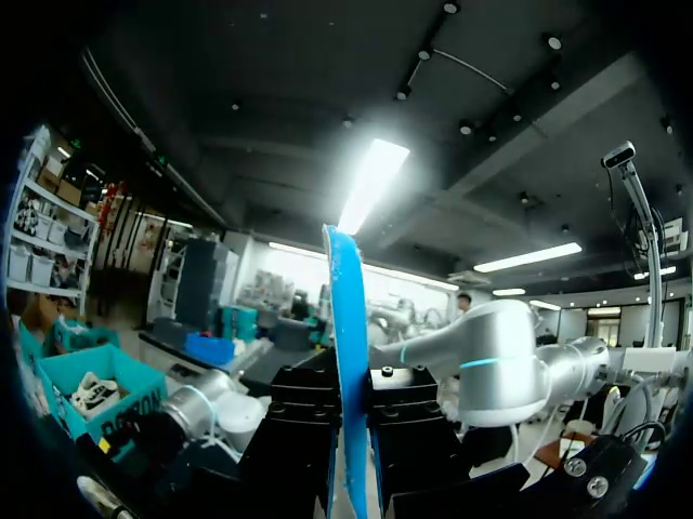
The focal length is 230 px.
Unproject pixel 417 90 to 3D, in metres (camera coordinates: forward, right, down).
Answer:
(1.546, 0.580, -1.569)

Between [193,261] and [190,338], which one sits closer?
[190,338]

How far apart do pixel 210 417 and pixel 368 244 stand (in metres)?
4.423

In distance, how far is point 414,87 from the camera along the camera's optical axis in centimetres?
152.4

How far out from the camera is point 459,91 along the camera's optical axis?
1.398 metres

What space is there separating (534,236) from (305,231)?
421.8cm

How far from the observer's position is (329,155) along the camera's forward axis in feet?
8.597

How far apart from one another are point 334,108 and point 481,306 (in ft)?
7.920

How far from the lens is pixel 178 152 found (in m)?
2.255

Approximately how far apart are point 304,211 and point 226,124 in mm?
2213

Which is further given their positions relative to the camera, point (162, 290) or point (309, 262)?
point (309, 262)

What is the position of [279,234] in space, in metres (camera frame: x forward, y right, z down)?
(4.544, -1.500, -0.646)

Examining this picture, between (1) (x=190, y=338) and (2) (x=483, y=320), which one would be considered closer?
(2) (x=483, y=320)

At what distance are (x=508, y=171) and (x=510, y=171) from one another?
0.029 meters

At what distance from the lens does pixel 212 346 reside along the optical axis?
4.087 feet

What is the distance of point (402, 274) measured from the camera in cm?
472.0

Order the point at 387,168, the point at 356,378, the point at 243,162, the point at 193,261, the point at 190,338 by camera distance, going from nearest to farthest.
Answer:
the point at 356,378 → the point at 190,338 → the point at 193,261 → the point at 387,168 → the point at 243,162

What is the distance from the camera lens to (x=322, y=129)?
7.432ft

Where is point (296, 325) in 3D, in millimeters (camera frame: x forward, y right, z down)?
(2211, -569, 614)

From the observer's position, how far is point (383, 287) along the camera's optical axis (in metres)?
4.660

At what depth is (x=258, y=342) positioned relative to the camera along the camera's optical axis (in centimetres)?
202.3

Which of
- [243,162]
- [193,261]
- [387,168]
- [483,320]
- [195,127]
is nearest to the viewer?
[483,320]

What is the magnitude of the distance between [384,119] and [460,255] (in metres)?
3.311
